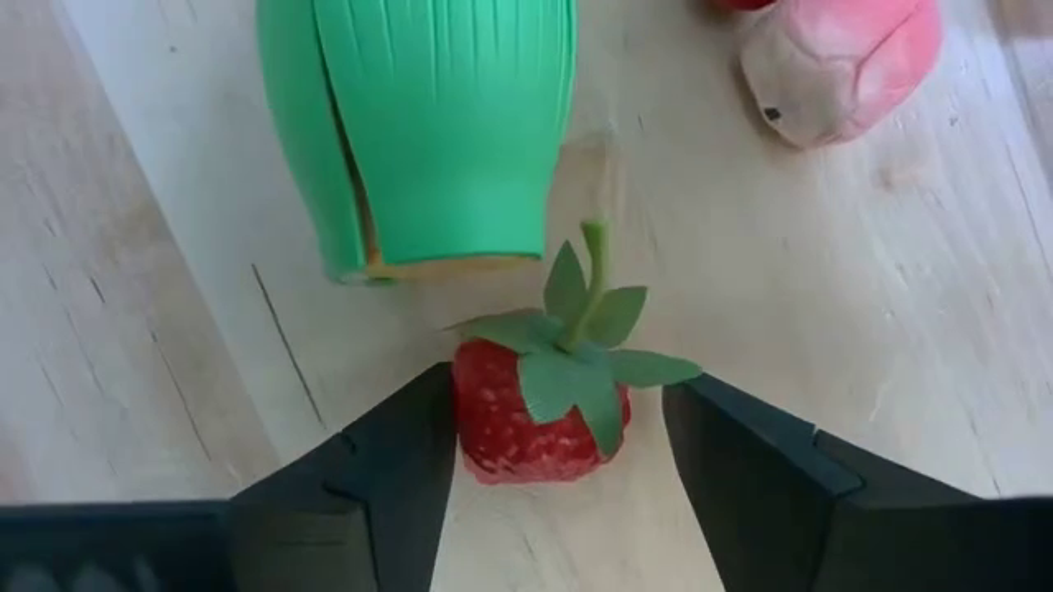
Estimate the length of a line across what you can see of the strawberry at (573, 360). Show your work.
Actual size ≈ 4.6 cm
Edges: (464, 452), (644, 301)
Size in the image = √((644 - 464)² + (452 - 301)²) = 235 px
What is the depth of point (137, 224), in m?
0.104
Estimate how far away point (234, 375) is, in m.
0.107
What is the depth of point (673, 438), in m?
0.101
